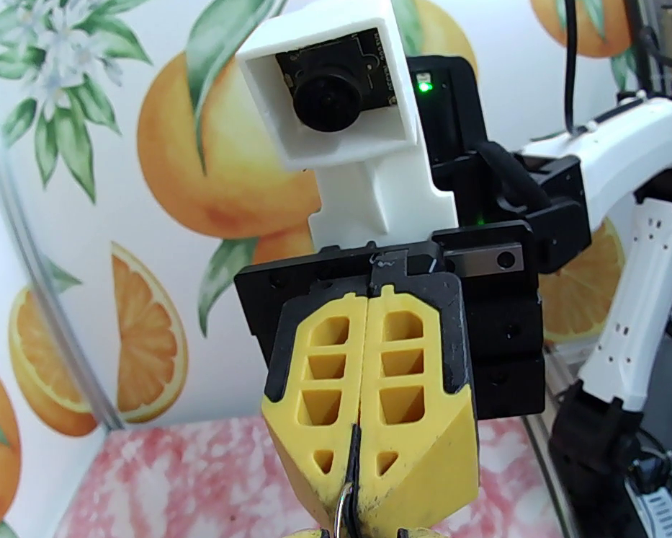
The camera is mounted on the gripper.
Check: point (642, 350) nearer than 60 cm to camera? Yes or no?
yes

Check: point (529, 21) nearer than 100 cm to camera? Yes or no?
yes

Check: point (631, 309) nearer than 20 cm to camera? Yes or no?
no

Check: point (191, 409) nearer than 200 cm to camera? Yes or no?
yes

Check: point (440, 237) nearer than 10 cm to camera? Yes or no?
no

Check: point (637, 306) nearer than 46 cm to camera? Yes or no?
yes

